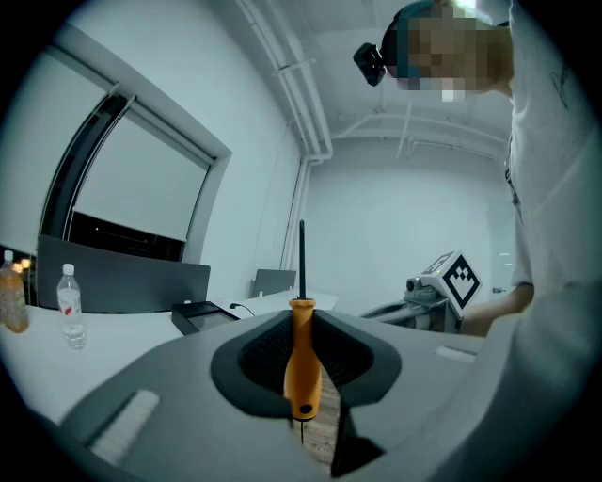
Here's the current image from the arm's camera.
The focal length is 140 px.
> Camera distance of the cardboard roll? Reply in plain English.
I'd need a view that shows the cardboard roll, and this one doesn't.
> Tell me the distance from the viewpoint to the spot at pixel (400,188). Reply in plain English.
About 184 cm from the camera.
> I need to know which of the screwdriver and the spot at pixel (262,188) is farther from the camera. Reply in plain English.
Looks like the spot at pixel (262,188).
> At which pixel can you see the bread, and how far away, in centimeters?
I can't find the bread in this picture.
